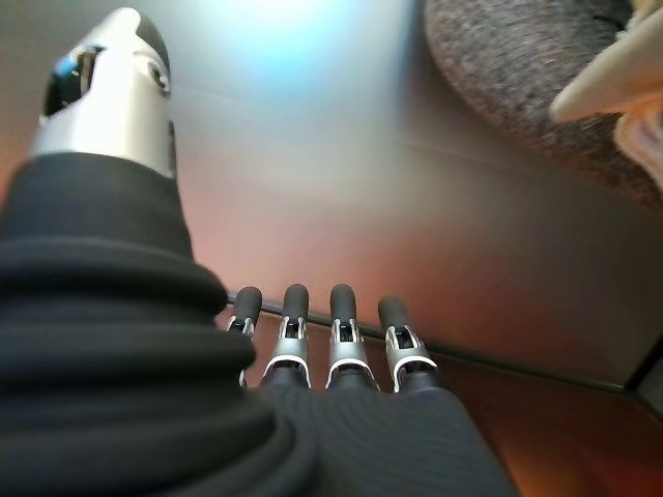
the spot at pixel <321, 288> observed depth (inches) = 25.8
the spot at pixel <652, 216> distance to camera (inches) = 21.8
distance the spot at pixel <376, 340> to the spot at pixel <438, 343> (inches) = 5.1
estimated 3D distance, the spot at pixel <652, 216> to the spot at pixel <536, 161> (inches) = 8.9
depth to the spot at pixel <438, 343> (inches) = 26.6
